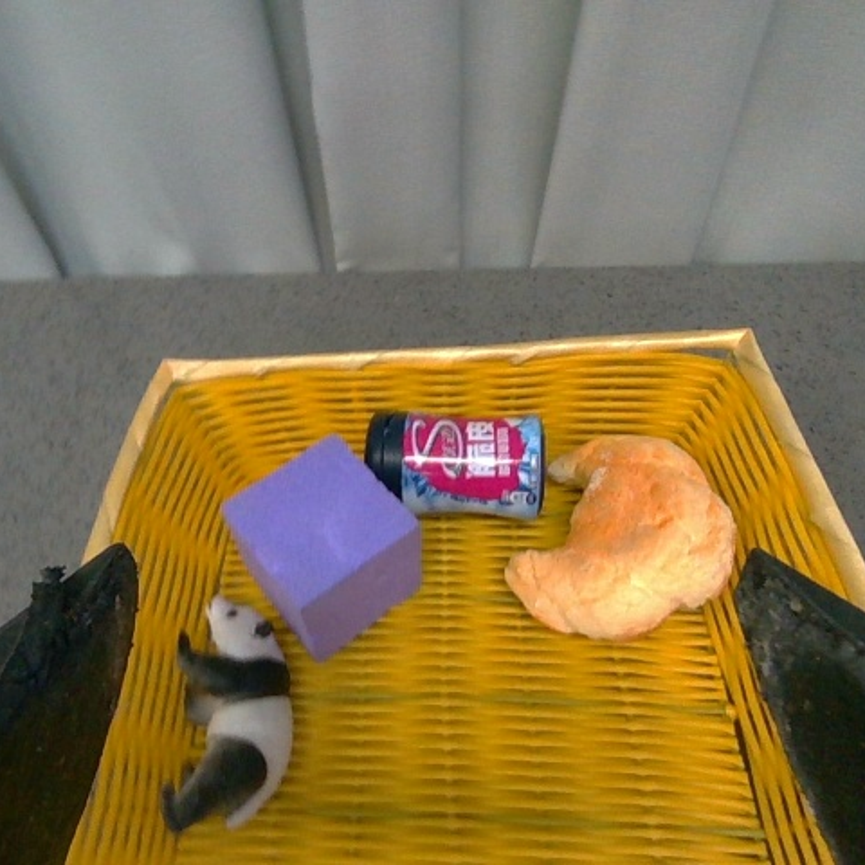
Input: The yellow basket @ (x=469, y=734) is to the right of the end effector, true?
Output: Yes
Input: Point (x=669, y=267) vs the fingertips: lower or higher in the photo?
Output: In the photo, point (x=669, y=267) appears higher than the fingertips.
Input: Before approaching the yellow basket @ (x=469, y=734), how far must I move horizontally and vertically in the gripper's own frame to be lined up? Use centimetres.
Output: The sideways and vertical offset from the gripper's axis to the yellow basket @ (x=469, y=734) is 3.2 centimetres right and 17.6 centimetres down.
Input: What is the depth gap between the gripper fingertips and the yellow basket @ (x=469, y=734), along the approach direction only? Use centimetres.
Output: Only counting the approach direction, the yellow basket @ (x=469, y=734) is forward of the fingertip plane by 11.0 centimetres.
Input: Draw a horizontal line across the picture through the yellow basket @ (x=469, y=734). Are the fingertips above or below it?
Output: The fingertips appear above the yellow basket @ (x=469, y=734) in the picture.
